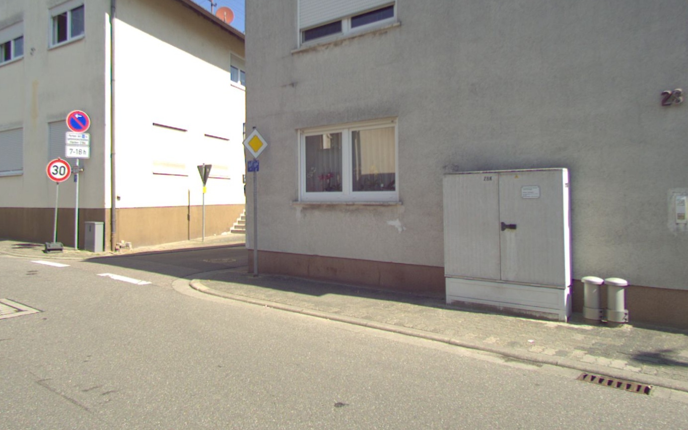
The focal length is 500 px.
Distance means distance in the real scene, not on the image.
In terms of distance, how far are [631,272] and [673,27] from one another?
2.63 m

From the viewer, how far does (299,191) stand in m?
8.84

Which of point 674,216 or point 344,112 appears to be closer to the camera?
point 674,216

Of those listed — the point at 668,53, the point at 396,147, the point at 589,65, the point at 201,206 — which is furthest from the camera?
the point at 201,206

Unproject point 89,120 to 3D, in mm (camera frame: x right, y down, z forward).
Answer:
(-7077, -2524, 12926)

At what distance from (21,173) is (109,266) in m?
7.67

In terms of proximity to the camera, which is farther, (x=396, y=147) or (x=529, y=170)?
(x=396, y=147)

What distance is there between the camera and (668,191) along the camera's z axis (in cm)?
578

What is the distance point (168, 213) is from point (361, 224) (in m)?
9.62

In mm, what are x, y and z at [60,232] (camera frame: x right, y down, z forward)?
(-8388, 532, 13893)

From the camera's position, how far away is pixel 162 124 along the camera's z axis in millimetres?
15105

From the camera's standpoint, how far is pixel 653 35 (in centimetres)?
577

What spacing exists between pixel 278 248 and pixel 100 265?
4185 millimetres

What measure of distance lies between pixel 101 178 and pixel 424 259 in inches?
375

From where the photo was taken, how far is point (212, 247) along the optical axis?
1533cm

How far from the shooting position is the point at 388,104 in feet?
25.2

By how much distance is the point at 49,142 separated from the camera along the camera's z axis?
14.2 meters

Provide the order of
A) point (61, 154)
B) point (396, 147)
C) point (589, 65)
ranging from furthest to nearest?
point (61, 154), point (396, 147), point (589, 65)

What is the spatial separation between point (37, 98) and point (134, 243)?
5.58m

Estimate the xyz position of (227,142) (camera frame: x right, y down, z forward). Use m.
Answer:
(-4.67, -2.82, 19.34)

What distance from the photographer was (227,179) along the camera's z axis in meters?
19.3

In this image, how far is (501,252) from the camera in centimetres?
646

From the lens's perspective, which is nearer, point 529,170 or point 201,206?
point 529,170
